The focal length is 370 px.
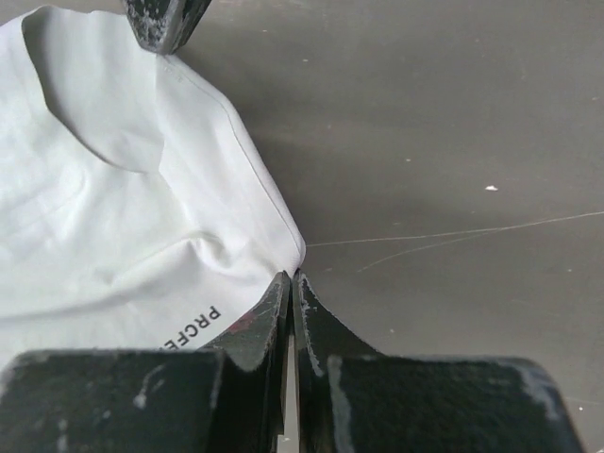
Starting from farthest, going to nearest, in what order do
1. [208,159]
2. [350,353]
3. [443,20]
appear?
[443,20]
[208,159]
[350,353]

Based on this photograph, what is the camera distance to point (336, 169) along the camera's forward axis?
8.36 inches

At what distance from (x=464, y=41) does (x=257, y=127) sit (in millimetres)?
128

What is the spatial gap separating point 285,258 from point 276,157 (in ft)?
0.273

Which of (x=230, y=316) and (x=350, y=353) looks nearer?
(x=350, y=353)

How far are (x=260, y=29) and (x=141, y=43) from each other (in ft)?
0.309

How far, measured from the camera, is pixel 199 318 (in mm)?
217

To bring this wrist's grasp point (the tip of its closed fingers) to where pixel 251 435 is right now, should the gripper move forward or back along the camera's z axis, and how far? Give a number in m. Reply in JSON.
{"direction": "back", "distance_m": 0.097}

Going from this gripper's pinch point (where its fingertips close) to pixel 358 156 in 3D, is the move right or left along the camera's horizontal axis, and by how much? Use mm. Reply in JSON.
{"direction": "right", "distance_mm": 36}

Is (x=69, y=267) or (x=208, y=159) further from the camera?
(x=69, y=267)

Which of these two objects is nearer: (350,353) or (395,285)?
(350,353)

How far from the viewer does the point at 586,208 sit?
0.711 feet

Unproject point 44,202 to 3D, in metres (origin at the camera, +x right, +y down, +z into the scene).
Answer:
(-0.147, -0.016, 0.209)

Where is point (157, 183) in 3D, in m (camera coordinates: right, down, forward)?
(-0.083, -0.026, 0.210)

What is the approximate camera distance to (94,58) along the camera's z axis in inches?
8.06

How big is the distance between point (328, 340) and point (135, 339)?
17.7 centimetres

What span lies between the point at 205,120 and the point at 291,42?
86 millimetres

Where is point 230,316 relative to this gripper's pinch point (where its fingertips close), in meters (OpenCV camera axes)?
(-0.038, 0.030, 0.066)

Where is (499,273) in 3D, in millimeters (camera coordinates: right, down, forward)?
(118, 26, 219)

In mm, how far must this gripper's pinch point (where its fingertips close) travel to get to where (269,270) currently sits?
19

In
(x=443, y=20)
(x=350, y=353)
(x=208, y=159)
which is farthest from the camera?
(x=443, y=20)

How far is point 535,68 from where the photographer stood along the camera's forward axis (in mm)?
210

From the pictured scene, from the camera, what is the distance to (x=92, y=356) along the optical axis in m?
0.034

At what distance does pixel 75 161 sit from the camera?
208 millimetres

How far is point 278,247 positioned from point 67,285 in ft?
0.474

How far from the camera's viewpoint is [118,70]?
0.205 meters

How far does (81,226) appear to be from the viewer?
0.692 ft
